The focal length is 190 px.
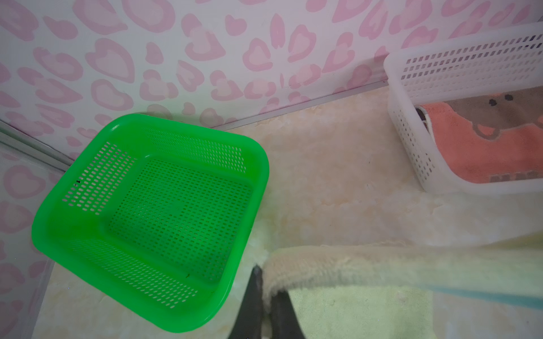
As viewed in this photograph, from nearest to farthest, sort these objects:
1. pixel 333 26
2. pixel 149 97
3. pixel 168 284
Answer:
pixel 168 284 < pixel 333 26 < pixel 149 97

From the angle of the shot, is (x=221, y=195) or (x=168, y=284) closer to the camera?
(x=168, y=284)

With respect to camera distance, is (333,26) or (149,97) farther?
(149,97)

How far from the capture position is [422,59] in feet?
1.144

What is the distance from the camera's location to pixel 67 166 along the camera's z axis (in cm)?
49.6

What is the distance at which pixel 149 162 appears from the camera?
45.6 centimetres

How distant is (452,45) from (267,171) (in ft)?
1.269

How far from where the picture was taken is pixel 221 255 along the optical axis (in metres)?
0.337

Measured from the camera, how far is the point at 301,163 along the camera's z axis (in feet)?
1.296

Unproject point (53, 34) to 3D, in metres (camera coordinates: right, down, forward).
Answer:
(-0.328, -0.196, 0.295)

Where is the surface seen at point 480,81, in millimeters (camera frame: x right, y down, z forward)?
(429, -162, 378)

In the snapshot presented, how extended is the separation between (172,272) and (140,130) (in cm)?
27.7

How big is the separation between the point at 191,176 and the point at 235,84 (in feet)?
0.698

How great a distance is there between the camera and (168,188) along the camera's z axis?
413 millimetres

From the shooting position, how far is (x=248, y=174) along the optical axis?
0.379m

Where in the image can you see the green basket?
[258,176]

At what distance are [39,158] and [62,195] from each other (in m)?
0.205

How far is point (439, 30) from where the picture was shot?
40.4 cm
